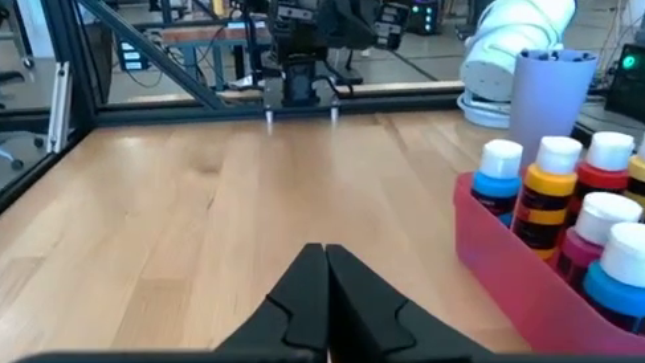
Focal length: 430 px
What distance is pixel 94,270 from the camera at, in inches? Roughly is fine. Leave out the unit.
14
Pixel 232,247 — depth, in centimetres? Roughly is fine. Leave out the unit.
39
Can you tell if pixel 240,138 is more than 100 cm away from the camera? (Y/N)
N
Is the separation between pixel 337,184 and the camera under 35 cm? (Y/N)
N
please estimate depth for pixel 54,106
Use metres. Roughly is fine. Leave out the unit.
0.62
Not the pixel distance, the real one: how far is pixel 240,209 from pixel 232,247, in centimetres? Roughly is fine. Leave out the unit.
7
